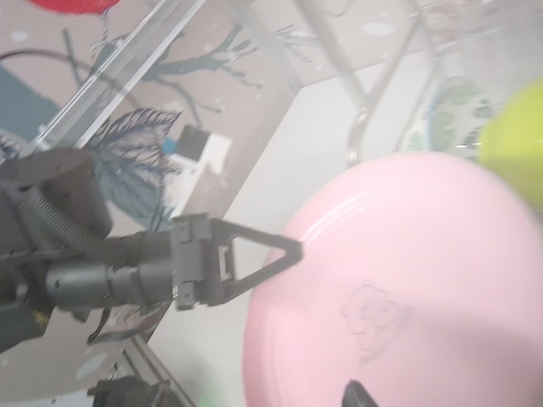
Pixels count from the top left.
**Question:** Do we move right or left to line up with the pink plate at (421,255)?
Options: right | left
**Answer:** right

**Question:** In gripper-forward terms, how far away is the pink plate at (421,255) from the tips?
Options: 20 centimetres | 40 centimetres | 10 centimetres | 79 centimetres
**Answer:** 10 centimetres

